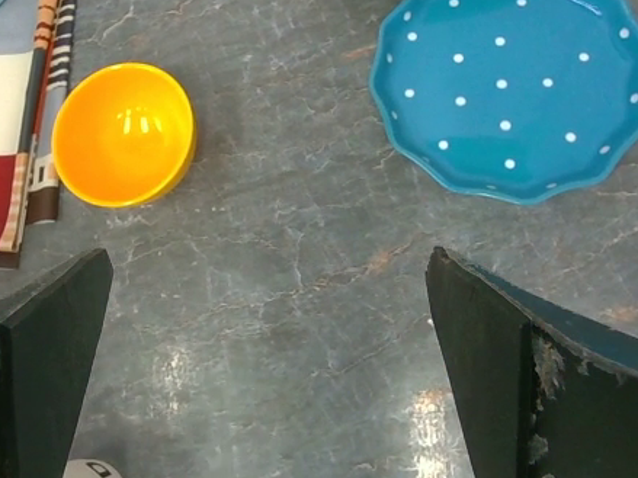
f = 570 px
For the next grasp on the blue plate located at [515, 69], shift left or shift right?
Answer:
right
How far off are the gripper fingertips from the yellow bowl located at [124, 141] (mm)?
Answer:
Approximately 332 mm.
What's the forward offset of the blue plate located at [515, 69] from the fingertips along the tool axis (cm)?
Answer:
I'd say 26.0 cm.
